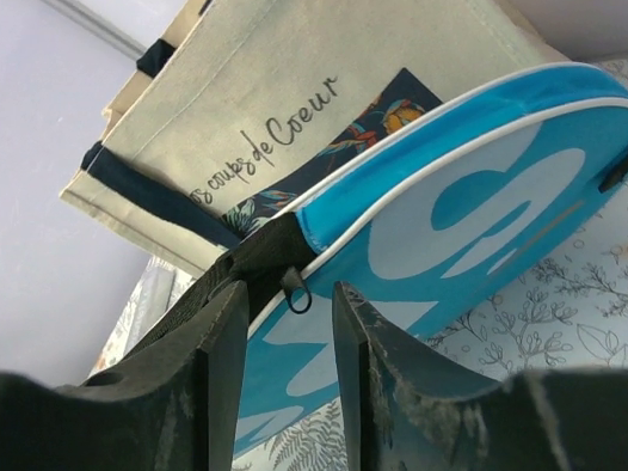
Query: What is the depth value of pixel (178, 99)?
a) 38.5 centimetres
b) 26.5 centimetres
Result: b) 26.5 centimetres
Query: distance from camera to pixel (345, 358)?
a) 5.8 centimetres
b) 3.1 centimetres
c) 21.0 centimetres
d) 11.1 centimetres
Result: d) 11.1 centimetres
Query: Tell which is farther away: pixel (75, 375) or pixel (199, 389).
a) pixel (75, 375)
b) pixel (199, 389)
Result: a) pixel (75, 375)
